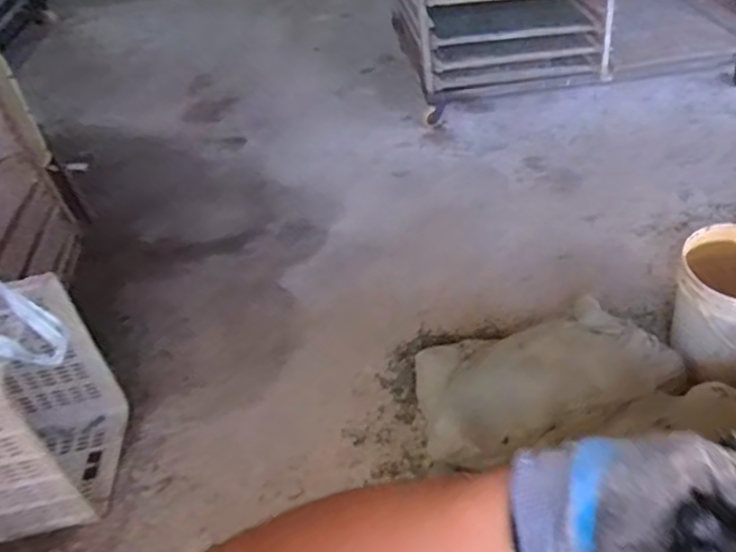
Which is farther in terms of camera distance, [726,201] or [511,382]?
[726,201]

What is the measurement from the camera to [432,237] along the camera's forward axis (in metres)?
2.329

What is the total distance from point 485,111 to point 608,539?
266.6 cm

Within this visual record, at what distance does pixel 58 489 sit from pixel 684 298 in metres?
1.481

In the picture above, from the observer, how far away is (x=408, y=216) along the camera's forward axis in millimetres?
2427

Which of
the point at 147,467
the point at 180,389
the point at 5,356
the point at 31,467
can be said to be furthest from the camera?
the point at 180,389

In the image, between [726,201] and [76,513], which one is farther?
[726,201]

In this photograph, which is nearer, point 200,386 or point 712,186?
point 200,386

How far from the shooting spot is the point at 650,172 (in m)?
2.391

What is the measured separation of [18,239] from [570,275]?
1582mm

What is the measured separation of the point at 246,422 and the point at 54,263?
2.525 ft

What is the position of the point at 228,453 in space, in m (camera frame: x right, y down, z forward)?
(-0.320, 0.429, 1.748)

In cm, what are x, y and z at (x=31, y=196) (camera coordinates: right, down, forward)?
(-88.6, -23.2, 197.6)

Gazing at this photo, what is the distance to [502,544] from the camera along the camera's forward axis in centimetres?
38.5

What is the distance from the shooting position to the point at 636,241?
7.018 ft

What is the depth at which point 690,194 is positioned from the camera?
7.509 feet

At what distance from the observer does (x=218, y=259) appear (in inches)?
91.30

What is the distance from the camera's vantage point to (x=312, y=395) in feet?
6.114

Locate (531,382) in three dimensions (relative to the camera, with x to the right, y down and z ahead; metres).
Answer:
(0.393, 0.248, 1.499)

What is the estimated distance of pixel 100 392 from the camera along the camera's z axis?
1744mm

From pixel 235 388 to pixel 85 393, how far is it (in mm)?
356

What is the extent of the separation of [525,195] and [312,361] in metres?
1.045

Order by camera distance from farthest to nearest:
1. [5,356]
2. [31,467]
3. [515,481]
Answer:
[31,467] > [5,356] > [515,481]
